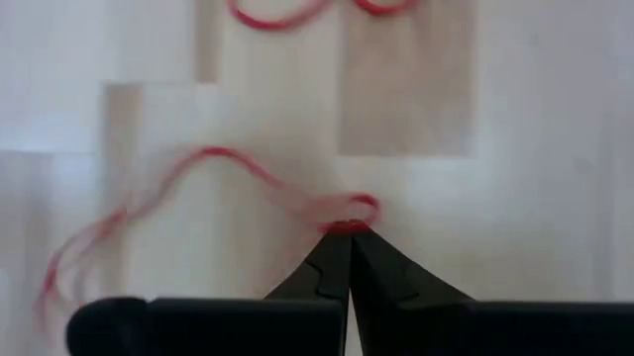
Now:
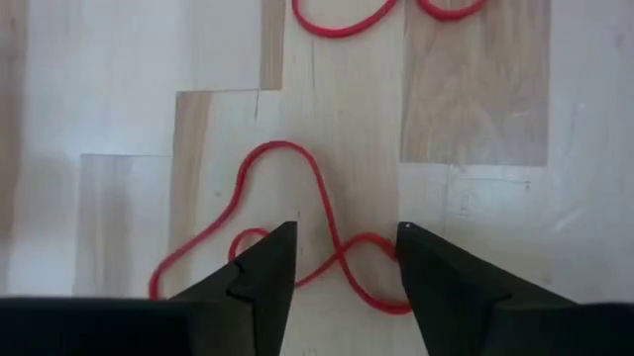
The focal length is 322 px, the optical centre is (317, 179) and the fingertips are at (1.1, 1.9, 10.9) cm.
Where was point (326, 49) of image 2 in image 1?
[261, 41]
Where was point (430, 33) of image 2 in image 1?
[364, 26]
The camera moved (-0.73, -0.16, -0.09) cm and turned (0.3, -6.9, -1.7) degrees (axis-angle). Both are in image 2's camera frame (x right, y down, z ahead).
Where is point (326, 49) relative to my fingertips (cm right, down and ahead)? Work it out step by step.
Match in image 1: (261, 41)
Lens distortion: small
Corrected for the turn = (261, 41) rotated by (-0.3, 6.9, 1.7) degrees = (304, 44)
Shift in x = 304 − 326 = -22 px
Pixels from centre = 304 − 317 = -13 px
Depth = (focal length × move right − pixels from centre × move ahead) / shift = (322 × (-0.73) − (-13) × (-0.09)) / (-22) = (-235.06 − 1.17) / (-22) = -236.23 / (-22) = 10.7 cm
Right of the camera = (x − centre x) × depth / focal length = (326 − 317) × 10.7 / 322 = 0.3 cm
Down from the camera = (y − centre y) × depth / focal length = (49 − 179) × 10.7 / 322 = -4.3 cm
From the fingertips = (right, down, depth) − fingertips = (0.3, -4.3, 10.7) − (1.1, 1.9, 10.9) = (-0.8, -6.2, -0.2) cm
Between the fingers? no
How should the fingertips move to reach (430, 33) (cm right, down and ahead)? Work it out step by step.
Match in image 1: (364, 26)
Lens distortion: small
Corrected for the turn = (364, 26) rotated by (-0.3, 6.9, 1.7) degrees = (409, 26)
Shift in x = 409 − 430 = -21 px
Pixels from centre = 409 − 317 = 92 px
Depth = (focal length × move right − pixels from centre × move ahead) / shift = (322 × (-0.73) − 92 × (-0.09)) / (-21) = (-235.06 − (-8.28)) / (-21) = -226.78 / (-21) = 10.8 cm
Right of the camera = (x − centre x) × depth / focal length = (430 − 317) × 10.8 / 322 = 3.8 cm
Down from the camera = (y − centre y) × depth / focal length = (33 − 179) × 10.8 / 322 = -4.9 cm
From the fingertips = (right, down, depth) − fingertips = (3.8, -4.9, 10.8) − (1.1, 1.9, 10.9) = (2.7, -6.8, -0.1) cm
Between the fingers? no
